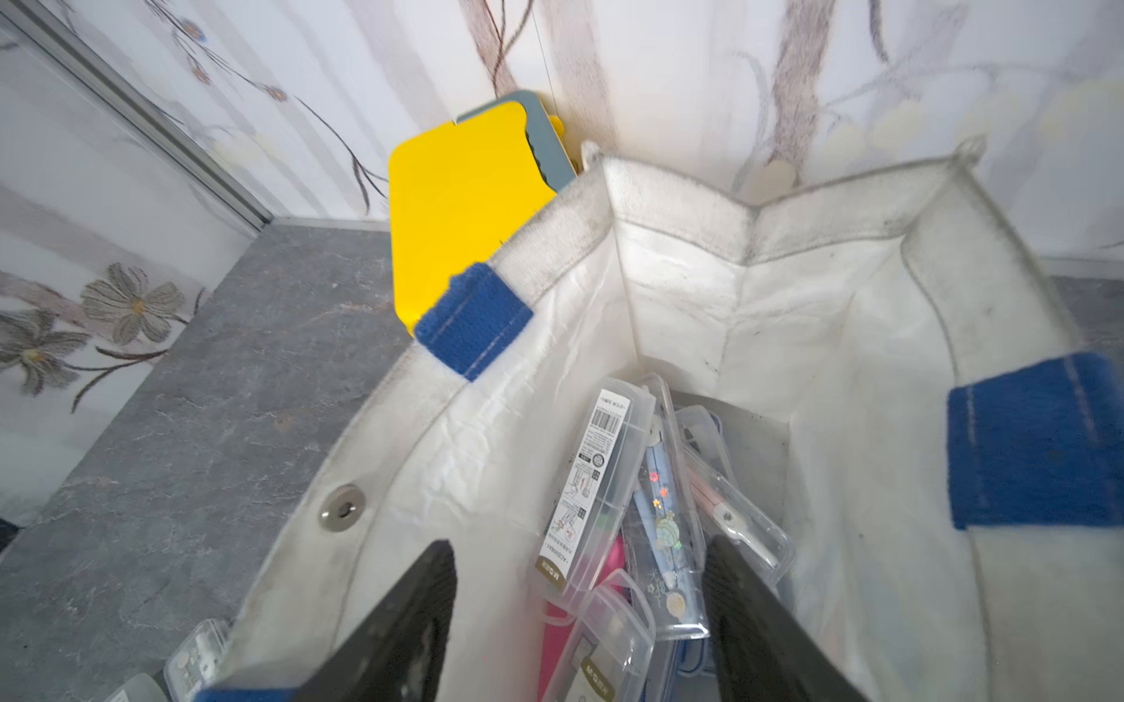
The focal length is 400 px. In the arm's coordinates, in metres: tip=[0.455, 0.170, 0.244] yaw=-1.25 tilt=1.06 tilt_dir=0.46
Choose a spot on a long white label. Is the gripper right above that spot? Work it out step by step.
Long white label: pixel (603, 430)
Going straight down, the gripper lands at: (636, 594)
Error right in the image ≈ -0.011 m
Error up in the image ≈ 0.080 m
Image right, in the arm's axes = (cos(yaw), sin(yaw)) = (cos(-1.25), sin(-1.25)) = (0.315, -0.949)
Image up, in the arm's axes = (-sin(yaw), cos(yaw)) = (0.949, 0.315)
Move = error right × image right + error up × image up = -0.011 × (0.315, -0.949) + 0.080 × (0.949, 0.315) = (0.072, 0.036) m
New position = tip + move = (0.455, 0.170) + (0.072, 0.036) = (0.527, 0.206) m
Length of the move = √(0.072² + 0.036²) = 0.080 m
Lined up (within 0.02 m)? 0.080 ≥ 0.02, so no
